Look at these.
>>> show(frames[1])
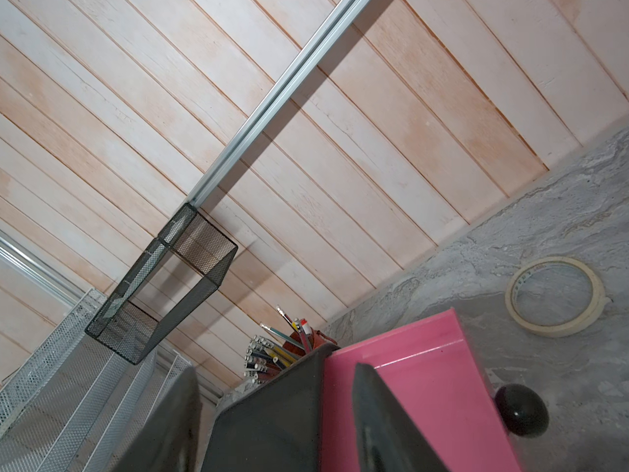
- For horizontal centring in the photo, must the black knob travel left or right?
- Left
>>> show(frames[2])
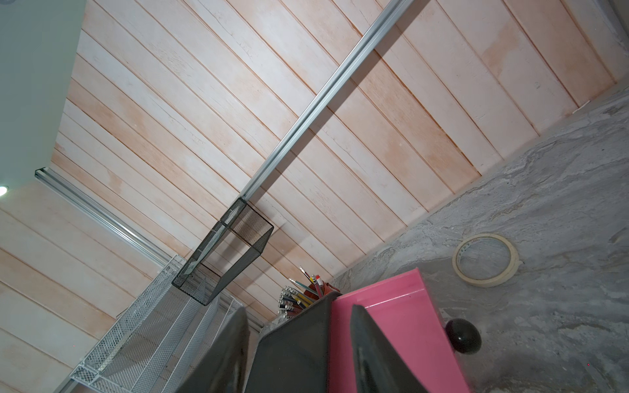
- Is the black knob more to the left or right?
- Right
